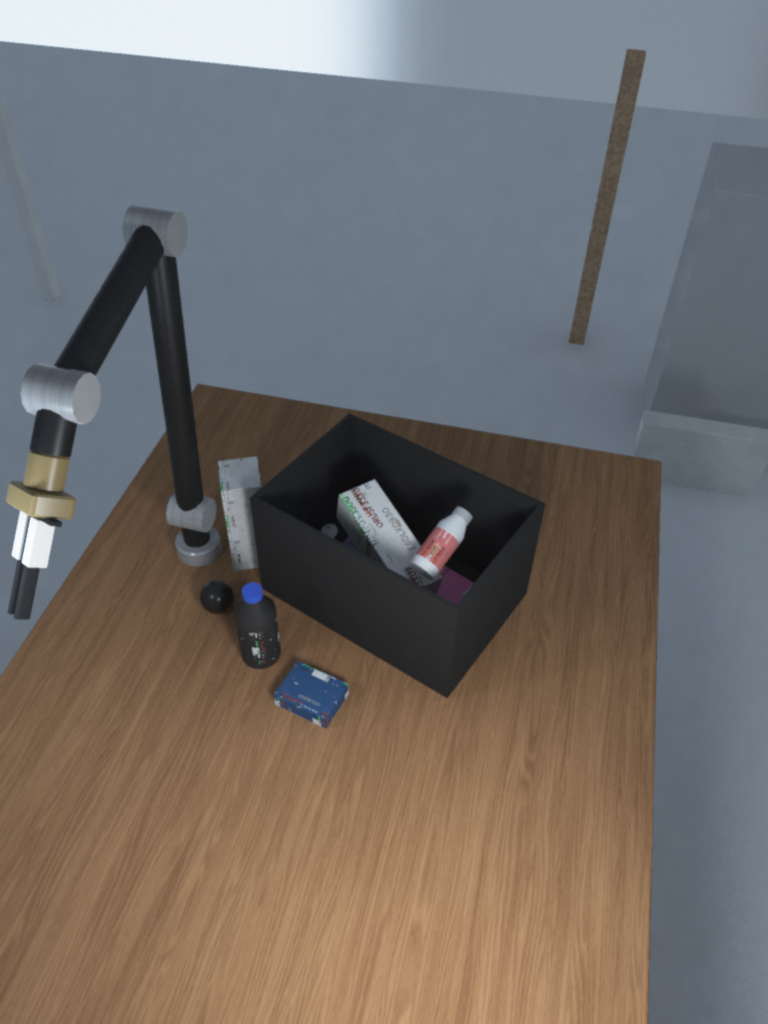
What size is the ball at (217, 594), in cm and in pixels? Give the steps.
Physical size ≈ 5.4 cm
Opposite edges: (217, 580), (217, 613)
Apparent size = 613 - 580 = 33 px
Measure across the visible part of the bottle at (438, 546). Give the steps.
Physical size ≈ 12.0 cm
Opposite edges: (420, 572), (465, 510)
Apparent size = √((465 - 420)² + (572 - 510)²) = 77 px
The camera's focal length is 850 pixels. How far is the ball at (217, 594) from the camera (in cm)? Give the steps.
Distance = focal length × physical size / apparent size = 850 × 5.4 / 33 = 139.1 cm
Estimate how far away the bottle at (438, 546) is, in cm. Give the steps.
Distance = focal length × physical size / apparent size = 850 × 12.0 / 77 = 132.5 cm
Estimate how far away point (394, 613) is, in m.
1.267
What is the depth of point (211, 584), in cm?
140.5
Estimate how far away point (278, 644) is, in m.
1.349
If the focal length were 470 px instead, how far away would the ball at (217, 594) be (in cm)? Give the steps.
Distance = focal length × physical size / apparent size = 470 × 5.4 / 33 = 76.9 cm
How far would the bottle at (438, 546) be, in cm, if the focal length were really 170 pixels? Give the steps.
Distance = focal length × physical size / apparent size = 170 × 12.0 / 77 = 26.5 cm
